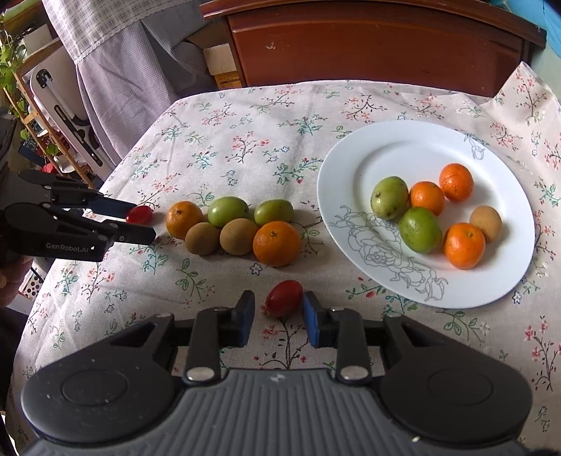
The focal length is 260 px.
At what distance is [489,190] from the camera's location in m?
0.18

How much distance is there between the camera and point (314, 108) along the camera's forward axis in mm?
304

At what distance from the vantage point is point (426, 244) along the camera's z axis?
0.15m

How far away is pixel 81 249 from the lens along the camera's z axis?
14.5cm

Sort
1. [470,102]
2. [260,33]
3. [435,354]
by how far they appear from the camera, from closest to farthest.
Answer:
[435,354], [470,102], [260,33]

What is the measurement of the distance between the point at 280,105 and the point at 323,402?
352mm

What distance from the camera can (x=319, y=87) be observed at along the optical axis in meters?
0.32

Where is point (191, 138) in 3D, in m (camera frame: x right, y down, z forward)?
(-0.117, -0.133, 0.328)

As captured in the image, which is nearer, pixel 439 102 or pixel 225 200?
pixel 225 200

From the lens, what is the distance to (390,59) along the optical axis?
0.27 meters

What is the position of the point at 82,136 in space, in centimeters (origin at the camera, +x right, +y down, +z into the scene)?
(-62.0, -31.6, 61.8)

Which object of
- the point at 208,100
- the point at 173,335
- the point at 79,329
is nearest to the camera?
the point at 173,335

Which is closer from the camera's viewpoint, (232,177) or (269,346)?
(269,346)

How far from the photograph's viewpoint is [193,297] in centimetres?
18.9

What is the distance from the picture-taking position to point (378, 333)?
3.31 inches

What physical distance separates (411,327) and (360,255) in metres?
0.10

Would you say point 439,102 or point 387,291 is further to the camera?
point 439,102

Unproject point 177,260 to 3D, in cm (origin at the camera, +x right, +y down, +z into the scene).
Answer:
(-8.5, 2.1, 21.2)

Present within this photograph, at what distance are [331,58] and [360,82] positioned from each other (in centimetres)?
5.4

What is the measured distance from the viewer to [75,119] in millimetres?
566

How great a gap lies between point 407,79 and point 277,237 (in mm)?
310

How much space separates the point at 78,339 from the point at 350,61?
1.526 feet

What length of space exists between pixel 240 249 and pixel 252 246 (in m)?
0.01
